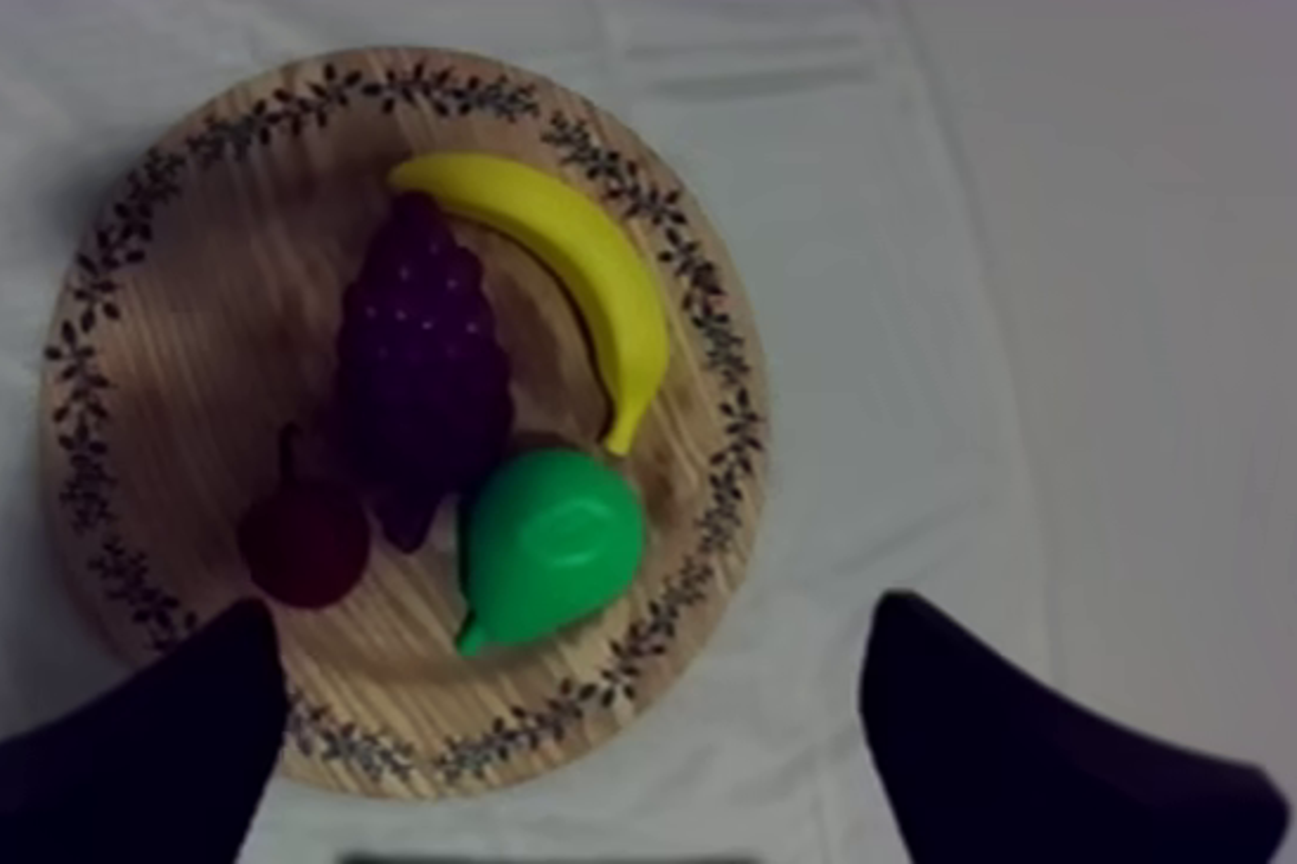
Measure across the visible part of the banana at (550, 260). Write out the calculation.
Real size ~ 12.2 cm
Opposite edges: (461, 152), (657, 390)
Apparent size = sqrt((657 - 461)**2 + (390 - 152)**2) = 308 px
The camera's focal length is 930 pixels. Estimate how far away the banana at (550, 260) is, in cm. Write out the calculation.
Depth = focal length * real size / apparent size = 930 * 12.2 / 308 = 36.8 cm
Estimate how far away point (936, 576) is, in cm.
46.7
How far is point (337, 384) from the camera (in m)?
0.327
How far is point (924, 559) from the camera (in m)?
0.464
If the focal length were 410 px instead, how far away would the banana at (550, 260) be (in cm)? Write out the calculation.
Depth = focal length * real size / apparent size = 410 * 12.2 / 308 = 16.2 cm
